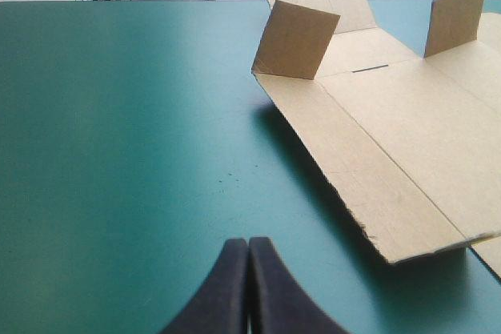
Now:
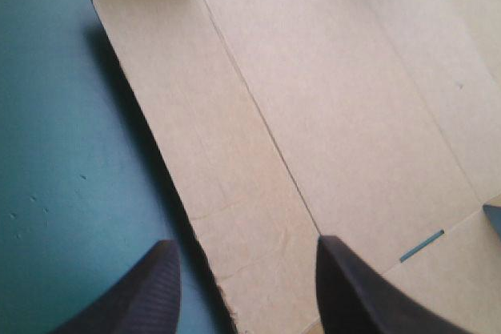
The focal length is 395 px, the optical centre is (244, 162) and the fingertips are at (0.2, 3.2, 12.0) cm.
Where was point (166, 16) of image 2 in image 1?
[298, 88]
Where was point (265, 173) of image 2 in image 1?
[376, 161]
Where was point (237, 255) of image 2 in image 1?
[360, 196]
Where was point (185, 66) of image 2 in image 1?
[311, 109]
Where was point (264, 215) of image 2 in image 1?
[379, 181]
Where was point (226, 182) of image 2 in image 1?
[346, 160]
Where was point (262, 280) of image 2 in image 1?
[383, 213]
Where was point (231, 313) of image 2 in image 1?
[360, 224]
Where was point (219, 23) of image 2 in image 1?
[331, 93]
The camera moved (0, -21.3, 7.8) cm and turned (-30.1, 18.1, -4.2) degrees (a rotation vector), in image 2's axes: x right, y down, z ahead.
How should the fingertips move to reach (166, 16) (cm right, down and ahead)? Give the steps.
Match in image 1: (298, 88)
Lens distortion: small
With the camera's turn undone = (298, 88) rotated by (30.1, -18.1, 4.2) degrees = (183, -180)
Disparity in y = -180 − 16 = -196 px
Pixels from centre = -180 − 162 = -342 px
Depth = (focal length × move down − pixels from centre × move ahead) ÷ disparity = (395 × (-21.3) − (-342) × 7.8) ÷ (-196) = (-8413.5 − (-2667.6)) ÷ (-196) = -5745.9 ÷ (-196) = 29.3 cm
Right of the camera ≈ -5.7 cm
Down from the camera ≈ -10.7 cm
From the fingertips = (right, down, depth) − fingertips = (-5.7, -10.7, 29.3) − (0.2, 3.2, 12.0) = (-5.9, -13.9, 17.3) cm
Would the fingertips close on that exact spot? no
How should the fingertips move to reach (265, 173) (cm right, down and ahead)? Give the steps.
Match in image 1: (376, 161)
Lens distortion: small
With the camera's turn undone = (376, 161) rotated by (30.1, -18.1, 4.2) degrees = (261, -56)
Disparity in y = -56 − 173 = -229 px
Pixels from centre = -56 − 162 = -218 px
Depth = (focal length × move down − pixels from centre × move ahead) ÷ disparity = (395 × (-21.3) − (-218) × 7.8) ÷ (-229) = (-8413.5 − (-1700.4)) ÷ (-229) = -6713.1 ÷ (-229) = 29.3 cm
Right of the camera = (x − centre x) × depth ÷ focal length = (265 − 244) × 29.3 ÷ 395 = 1.6 cm
Down from the camera = (y − centre y) × depth ÷ focal length = (173 − 162) × 29.3 ÷ 395 = 0.8 cm
From the fingertips = (right, down, depth) − fingertips = (1.6, 0.8, 29.3) − (0.2, 3.2, 12.0) = (1.4, -2.4, 17.3) cm
Would the fingertips close on that exact spot? no
